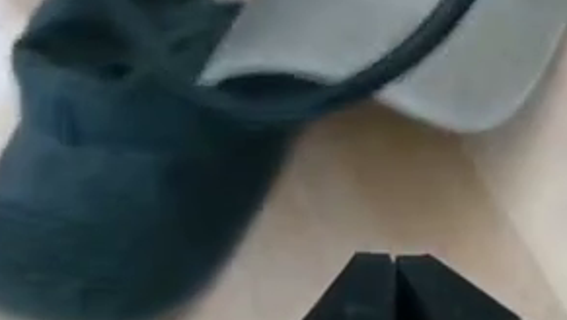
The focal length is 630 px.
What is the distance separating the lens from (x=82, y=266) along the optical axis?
0.895 ft

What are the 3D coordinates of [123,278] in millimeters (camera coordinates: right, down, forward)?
(-66, 49, 268)

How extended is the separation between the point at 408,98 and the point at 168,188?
0.114 metres

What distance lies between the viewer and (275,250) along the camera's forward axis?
10.64 inches

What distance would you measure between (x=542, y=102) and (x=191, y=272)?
16.6 cm

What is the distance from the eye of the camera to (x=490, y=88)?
0.783ft

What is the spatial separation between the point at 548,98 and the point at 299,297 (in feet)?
0.444

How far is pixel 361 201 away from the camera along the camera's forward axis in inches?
10.58

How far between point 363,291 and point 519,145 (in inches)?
7.69

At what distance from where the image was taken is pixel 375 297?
8.3cm

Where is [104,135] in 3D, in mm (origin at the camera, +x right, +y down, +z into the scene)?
(-78, -11, 283)

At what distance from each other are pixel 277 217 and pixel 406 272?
0.188 m

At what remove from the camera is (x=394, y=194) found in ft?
0.868

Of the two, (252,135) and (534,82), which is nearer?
(534,82)

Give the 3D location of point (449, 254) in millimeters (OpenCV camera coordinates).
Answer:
(65, 37, 243)

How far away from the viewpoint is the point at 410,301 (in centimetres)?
8.5

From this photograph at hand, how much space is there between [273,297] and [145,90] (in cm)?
10.5

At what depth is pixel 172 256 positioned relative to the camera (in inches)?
10.65

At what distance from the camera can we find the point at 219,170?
0.923 ft
